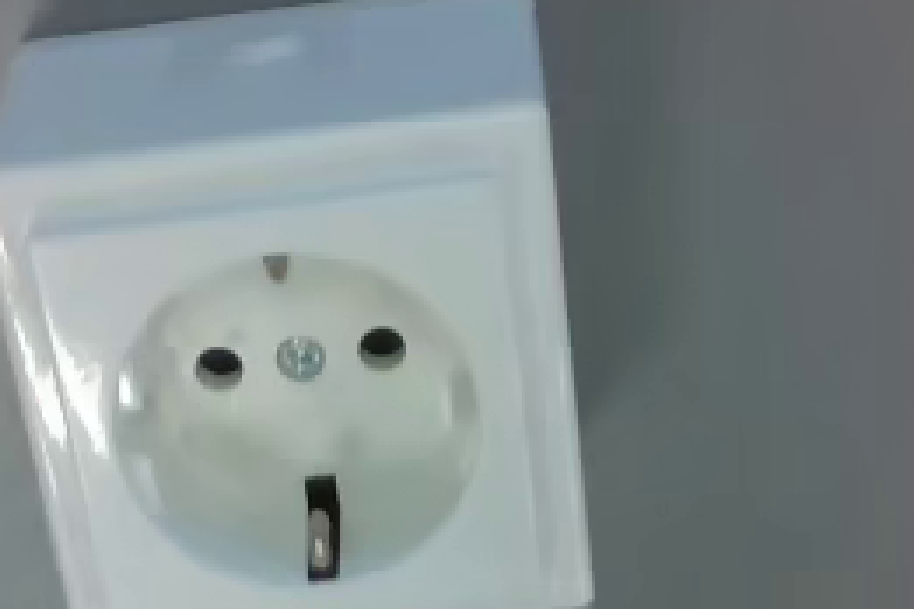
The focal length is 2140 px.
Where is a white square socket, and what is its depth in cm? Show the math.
Position in the image: (274, 225)
Edge pixels: (15, 355), (562, 292)
Size in pixels = sqrt((562 - 15)^2 + (355 - 292)^2) = 551 px
Physical size ≈ 5.9 cm
Depth = focal length * physical size / size in pixels = 2140 * 5.9 / 551 = 22.9 cm
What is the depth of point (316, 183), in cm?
22.1
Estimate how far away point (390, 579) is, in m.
0.24
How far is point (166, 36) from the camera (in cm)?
25.4
